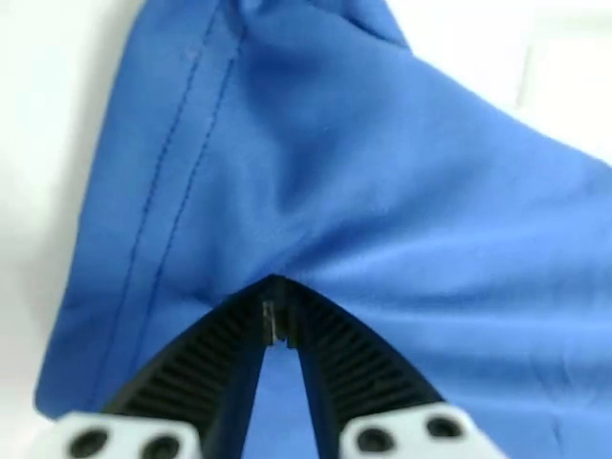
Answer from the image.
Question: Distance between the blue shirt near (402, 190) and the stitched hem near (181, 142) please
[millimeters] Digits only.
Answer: 58

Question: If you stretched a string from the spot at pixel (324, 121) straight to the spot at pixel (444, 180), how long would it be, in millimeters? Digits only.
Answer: 36

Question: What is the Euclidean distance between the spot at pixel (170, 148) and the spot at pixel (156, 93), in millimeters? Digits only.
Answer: 13

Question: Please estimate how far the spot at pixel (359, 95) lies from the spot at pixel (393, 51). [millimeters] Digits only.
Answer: 12

